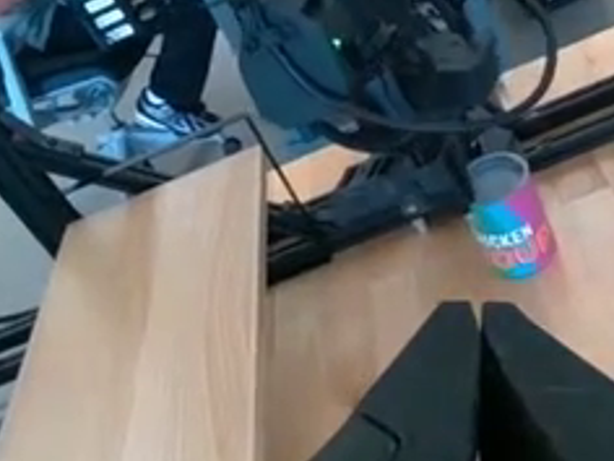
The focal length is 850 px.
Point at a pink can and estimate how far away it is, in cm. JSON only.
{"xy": [511, 222], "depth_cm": 68.2}
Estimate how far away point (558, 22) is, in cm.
272.3
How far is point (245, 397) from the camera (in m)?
0.508
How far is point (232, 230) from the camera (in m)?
0.653
